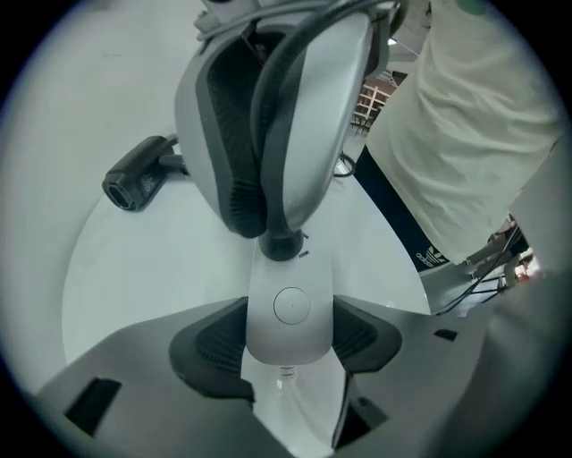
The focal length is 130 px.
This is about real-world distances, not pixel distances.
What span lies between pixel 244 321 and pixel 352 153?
2208 millimetres

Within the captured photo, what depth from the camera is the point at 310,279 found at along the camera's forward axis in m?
0.083

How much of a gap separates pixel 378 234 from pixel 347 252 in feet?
0.179

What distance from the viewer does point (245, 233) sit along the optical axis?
6.4 centimetres

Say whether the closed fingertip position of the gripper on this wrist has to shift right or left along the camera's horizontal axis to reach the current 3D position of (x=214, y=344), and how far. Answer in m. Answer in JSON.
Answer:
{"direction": "left", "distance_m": 0.039}

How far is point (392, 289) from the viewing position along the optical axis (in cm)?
11.1

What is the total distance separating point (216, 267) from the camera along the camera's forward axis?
0.113 meters

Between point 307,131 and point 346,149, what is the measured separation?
7.248 ft

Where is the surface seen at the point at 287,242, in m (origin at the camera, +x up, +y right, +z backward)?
(-0.009, 0.001, -0.084)

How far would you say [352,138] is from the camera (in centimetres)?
200.2

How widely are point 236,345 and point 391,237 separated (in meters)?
0.189

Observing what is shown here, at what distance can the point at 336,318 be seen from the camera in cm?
7.1

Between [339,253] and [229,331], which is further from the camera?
[339,253]

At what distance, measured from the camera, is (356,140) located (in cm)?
196.1

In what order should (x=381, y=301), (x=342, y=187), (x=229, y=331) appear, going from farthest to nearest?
(x=342, y=187) → (x=381, y=301) → (x=229, y=331)

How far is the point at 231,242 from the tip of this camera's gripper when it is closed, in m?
0.075

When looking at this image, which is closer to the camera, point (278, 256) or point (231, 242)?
point (278, 256)

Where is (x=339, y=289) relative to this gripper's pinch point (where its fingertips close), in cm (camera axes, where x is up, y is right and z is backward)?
(-0.1, 4.0, -0.1)

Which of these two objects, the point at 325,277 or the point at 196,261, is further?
the point at 196,261

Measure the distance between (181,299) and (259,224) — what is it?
0.347 feet

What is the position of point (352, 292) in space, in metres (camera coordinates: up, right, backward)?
(-0.058, 0.061, -0.110)

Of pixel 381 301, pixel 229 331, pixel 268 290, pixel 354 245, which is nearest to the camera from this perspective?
pixel 229 331

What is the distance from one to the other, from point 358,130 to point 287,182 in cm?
313.7

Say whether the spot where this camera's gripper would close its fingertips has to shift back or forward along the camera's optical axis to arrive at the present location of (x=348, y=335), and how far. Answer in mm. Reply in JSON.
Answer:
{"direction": "back", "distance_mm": 53}

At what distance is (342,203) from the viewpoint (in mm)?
170

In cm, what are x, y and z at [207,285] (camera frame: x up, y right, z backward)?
(-5.0, -6.9, -10.4)

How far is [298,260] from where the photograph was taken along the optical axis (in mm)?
89
